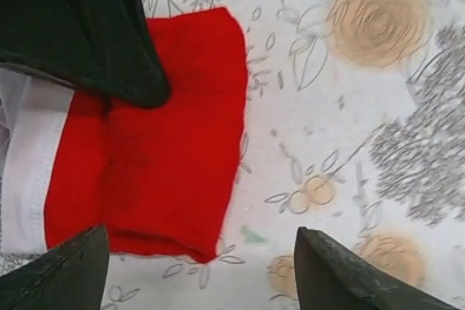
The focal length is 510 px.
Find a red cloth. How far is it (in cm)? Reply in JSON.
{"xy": [146, 160], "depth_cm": 21.2}
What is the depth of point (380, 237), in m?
0.209
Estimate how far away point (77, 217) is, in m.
0.216
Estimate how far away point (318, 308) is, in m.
0.119
